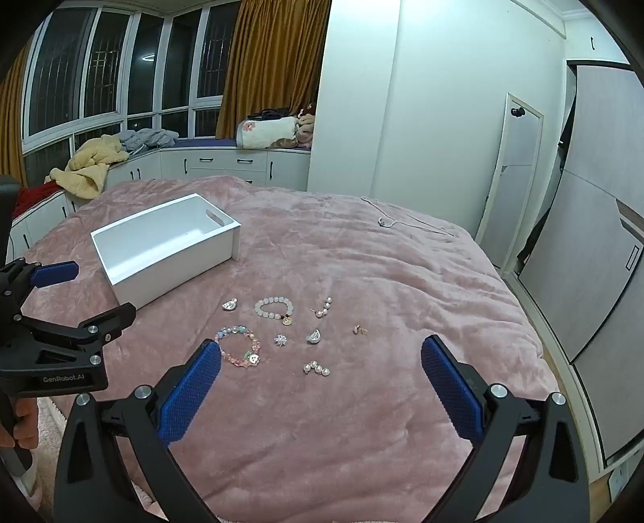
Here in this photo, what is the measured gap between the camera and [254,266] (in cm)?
53.9

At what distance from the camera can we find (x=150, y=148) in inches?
63.89

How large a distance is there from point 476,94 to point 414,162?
665mm

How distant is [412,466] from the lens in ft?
0.751

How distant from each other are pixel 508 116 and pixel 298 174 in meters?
1.582

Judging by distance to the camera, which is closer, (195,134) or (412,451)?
(412,451)

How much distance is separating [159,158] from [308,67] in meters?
1.526

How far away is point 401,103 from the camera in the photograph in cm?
113.7

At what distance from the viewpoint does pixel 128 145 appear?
1.473 meters

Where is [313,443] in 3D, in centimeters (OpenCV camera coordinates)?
(-1.1, 22.8, 26.1)

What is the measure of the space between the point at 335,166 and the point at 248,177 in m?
0.778

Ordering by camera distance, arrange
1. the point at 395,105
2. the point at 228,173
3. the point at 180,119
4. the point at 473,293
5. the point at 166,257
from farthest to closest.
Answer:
the point at 180,119, the point at 228,173, the point at 395,105, the point at 473,293, the point at 166,257

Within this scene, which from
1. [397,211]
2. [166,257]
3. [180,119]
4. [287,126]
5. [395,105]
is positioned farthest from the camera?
[180,119]

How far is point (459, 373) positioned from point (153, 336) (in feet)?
1.399

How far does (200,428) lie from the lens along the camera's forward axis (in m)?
0.246

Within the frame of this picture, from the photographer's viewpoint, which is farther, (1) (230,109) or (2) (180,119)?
(2) (180,119)

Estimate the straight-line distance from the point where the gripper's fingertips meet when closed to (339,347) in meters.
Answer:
0.286

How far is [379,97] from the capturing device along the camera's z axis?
111.2 centimetres

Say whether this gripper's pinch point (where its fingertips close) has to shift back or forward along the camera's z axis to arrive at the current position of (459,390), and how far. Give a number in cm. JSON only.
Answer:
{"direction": "back", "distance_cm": 5.6}

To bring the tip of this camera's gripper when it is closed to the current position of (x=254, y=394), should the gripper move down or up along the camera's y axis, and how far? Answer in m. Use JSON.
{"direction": "down", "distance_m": 0.145}

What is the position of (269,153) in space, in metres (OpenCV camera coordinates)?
(-0.388, -0.836, 1.661)

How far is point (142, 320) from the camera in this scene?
348 millimetres

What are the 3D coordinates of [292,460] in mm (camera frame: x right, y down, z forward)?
(-37, 241, 237)

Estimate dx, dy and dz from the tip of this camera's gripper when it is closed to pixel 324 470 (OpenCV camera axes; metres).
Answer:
(0.001, 0.215, 0.100)

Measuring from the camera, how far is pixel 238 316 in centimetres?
41.8

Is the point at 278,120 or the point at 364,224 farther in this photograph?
the point at 278,120

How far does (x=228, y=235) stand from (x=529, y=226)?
2.038 metres
